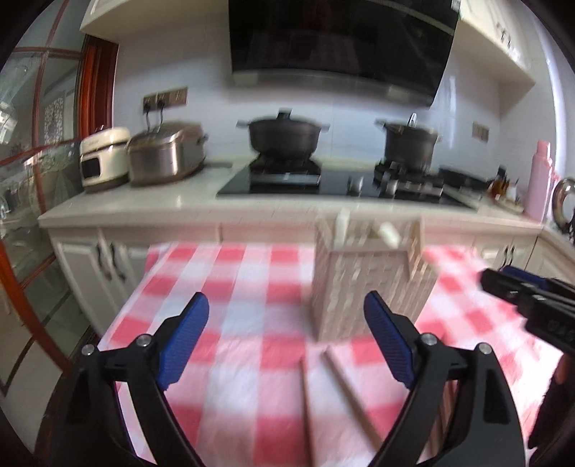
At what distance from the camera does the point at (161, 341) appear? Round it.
7 cm
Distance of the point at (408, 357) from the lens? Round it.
6 cm
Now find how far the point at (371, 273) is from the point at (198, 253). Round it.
37 cm
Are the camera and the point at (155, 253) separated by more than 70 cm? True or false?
false
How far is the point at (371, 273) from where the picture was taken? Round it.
21 cm
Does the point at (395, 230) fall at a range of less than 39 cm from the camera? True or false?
true
